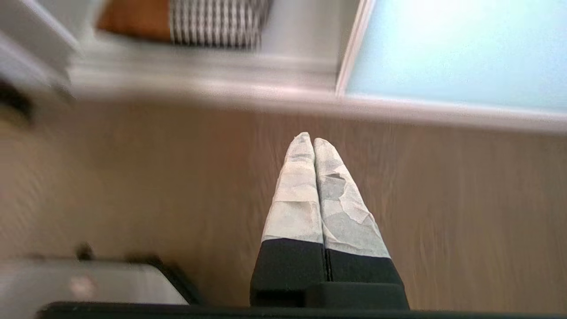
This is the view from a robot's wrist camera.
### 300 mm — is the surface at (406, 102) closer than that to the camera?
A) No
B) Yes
A) No

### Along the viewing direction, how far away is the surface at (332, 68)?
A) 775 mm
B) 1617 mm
A) 775 mm

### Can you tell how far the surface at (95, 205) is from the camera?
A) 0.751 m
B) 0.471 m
A) 0.751 m

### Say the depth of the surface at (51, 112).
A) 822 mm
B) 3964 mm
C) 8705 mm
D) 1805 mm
A) 822 mm

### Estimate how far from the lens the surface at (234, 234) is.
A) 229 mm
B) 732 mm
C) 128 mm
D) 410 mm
B) 732 mm

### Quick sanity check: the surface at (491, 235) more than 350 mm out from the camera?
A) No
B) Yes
B) Yes

